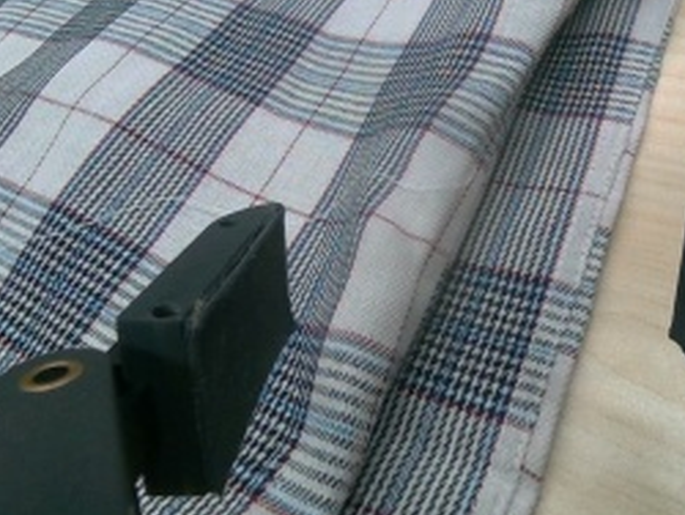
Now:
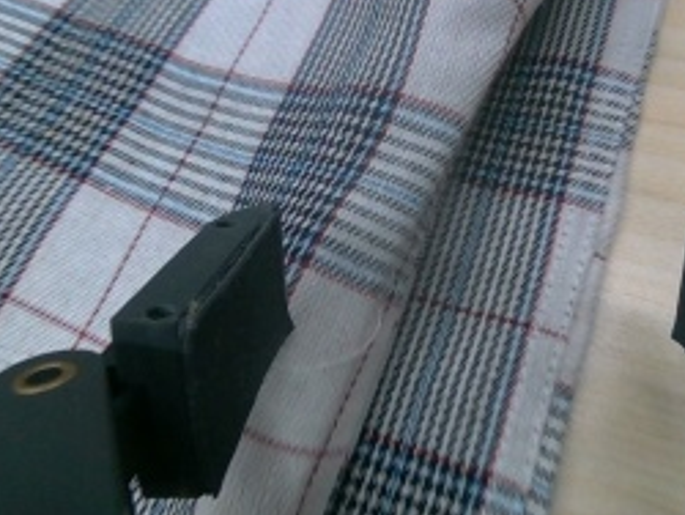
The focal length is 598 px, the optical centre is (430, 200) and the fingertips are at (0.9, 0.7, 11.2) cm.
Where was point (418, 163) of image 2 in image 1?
[502, 74]
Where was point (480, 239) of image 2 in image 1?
[542, 145]
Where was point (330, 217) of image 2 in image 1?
[442, 104]
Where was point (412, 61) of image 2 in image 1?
[498, 15]
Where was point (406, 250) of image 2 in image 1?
[493, 132]
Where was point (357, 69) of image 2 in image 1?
[459, 25]
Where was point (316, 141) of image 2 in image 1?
[430, 68]
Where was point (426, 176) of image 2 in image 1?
[507, 82]
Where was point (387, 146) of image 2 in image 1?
[481, 65]
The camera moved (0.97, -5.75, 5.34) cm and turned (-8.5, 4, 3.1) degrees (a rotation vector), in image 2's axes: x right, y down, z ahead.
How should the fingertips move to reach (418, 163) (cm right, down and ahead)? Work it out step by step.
In image 1: (502, 74)
Lens distortion: small
With the camera's turn undone = (502, 74) rotated by (8.5, -4, -3.1) degrees = (452, -24)
Parallax in y = -24 - 163 = -187 px
Pixels from centre = -24 - 200 = -224 px
Depth = (focal length · move down - pixels from centre · move ahead) / parallax = (598 · (-5.75) - (-224) · 5.34) / (-187) = (-3438.5 - (-1196.16)) / (-187) = -2242.34 / (-187) = 12.0 cm
Right of the camera = (x - centre x) · depth / focal length = (418 - 430) · 12.0 / 598 = -0.2 cm
Down from the camera = (y - centre y) · depth / focal length = (163 - 200) · 12.0 / 598 = -0.7 cm
From the fingertips = (right, down, depth) - fingertips = (-0.2, -0.7, 12.0) - (0.9, 0.7, 11.2) = (-1.1, -1.4, 0.8) cm
Between the fingers? maybe
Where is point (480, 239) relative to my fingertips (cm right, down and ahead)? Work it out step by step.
In image 1: (542, 145)
Lens distortion: small
With the camera's turn undone = (542, 145) rotated by (8.5, -4, -3.1) degrees = (496, 50)
Parallax in y = 50 - 239 = -189 px
Pixels from centre = 50 - 200 = -150 px
Depth = (focal length · move down - pixels from centre · move ahead) / parallax = (598 · (-5.75) - (-150) · 5.34) / (-189) = (-3438.5 - (-801)) / (-189) = -2637.5 / (-189) = 14.0 cm
Right of the camera = (x - centre x) · depth / focal length = (480 - 430) · 14.0 / 598 = 1.2 cm
Down from the camera = (y - centre y) · depth / focal length = (239 - 200) · 14.0 / 598 = 0.9 cm
From the fingertips = (right, down, depth) - fingertips = (1.2, 0.9, 14.0) - (0.9, 0.7, 11.2) = (0.3, 0.2, 2.8) cm
Between the fingers? no
